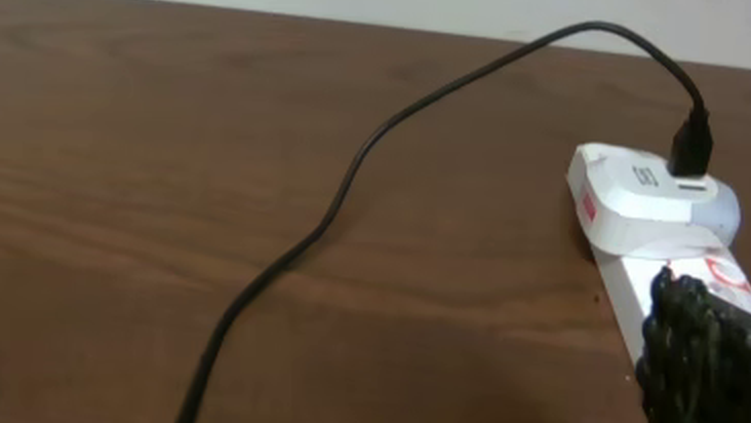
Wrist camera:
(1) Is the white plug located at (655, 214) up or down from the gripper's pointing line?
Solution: down
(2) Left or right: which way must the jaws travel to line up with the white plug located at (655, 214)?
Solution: right
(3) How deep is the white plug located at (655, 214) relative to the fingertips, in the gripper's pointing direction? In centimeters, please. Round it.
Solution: 19 cm
